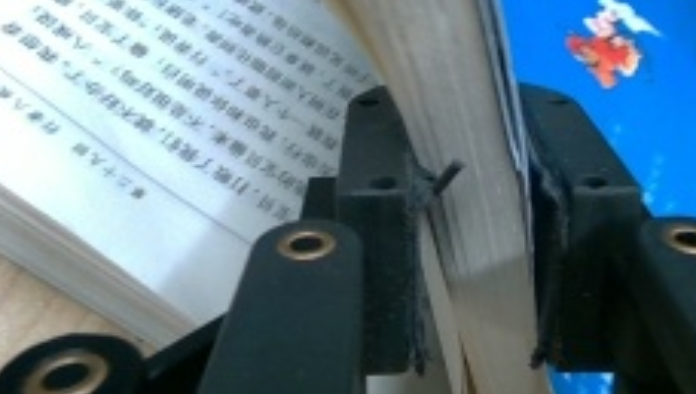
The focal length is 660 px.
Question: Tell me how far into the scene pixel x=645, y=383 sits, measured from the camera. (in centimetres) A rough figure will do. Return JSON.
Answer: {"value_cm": 7}

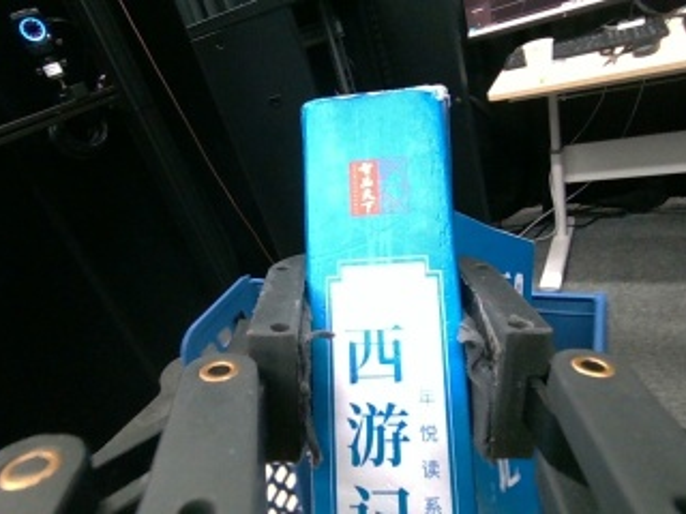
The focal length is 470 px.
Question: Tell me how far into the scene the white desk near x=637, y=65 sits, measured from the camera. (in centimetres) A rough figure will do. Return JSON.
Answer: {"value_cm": 113}

